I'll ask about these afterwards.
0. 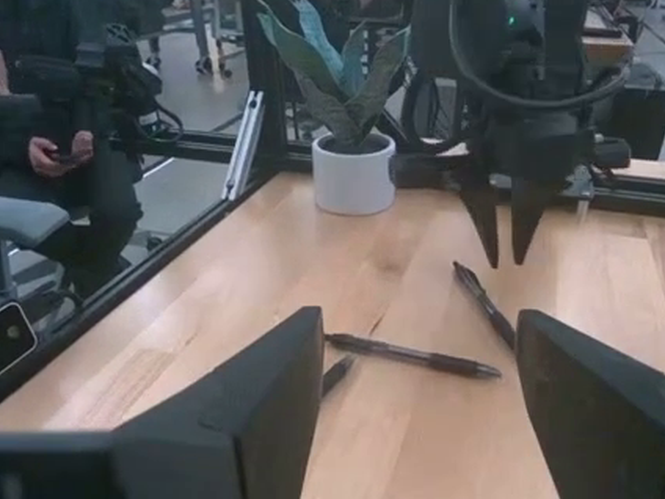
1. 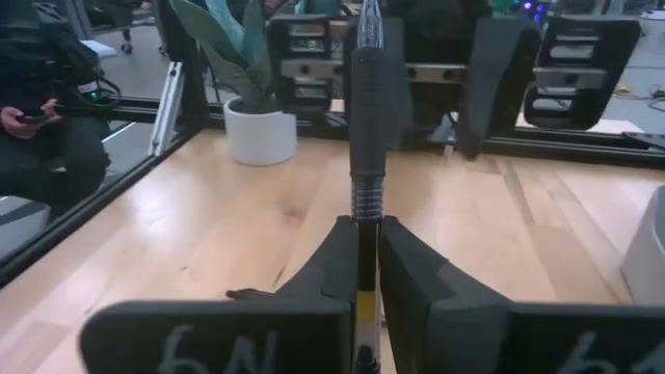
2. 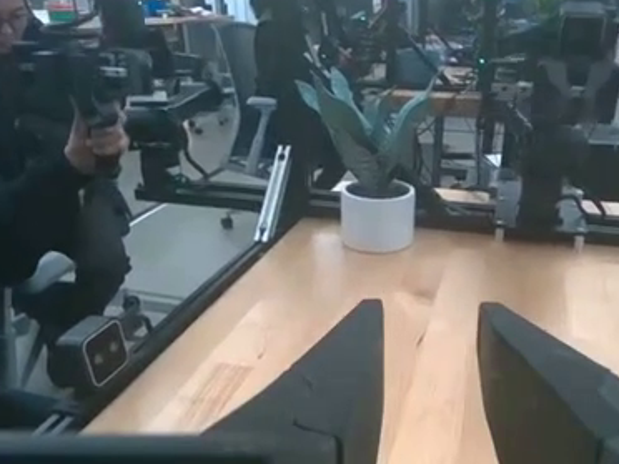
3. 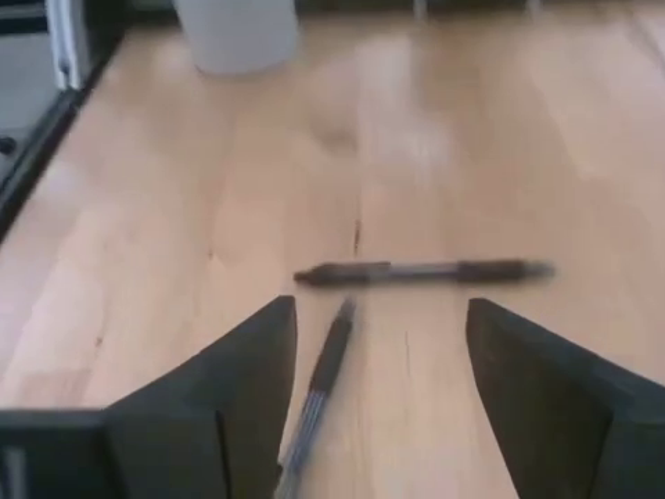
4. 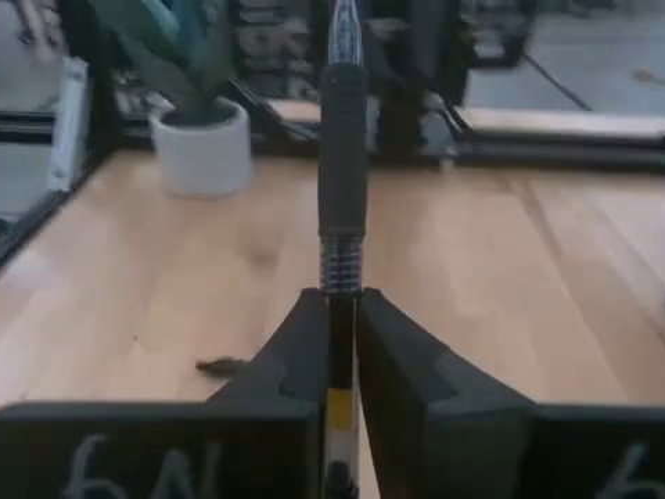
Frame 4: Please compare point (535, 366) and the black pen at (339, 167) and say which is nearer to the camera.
black pen at (339, 167)
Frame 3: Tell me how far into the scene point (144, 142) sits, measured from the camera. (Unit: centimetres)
34.8
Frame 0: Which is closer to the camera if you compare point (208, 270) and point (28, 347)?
point (28, 347)
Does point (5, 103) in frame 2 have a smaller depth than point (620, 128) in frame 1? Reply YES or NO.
NO
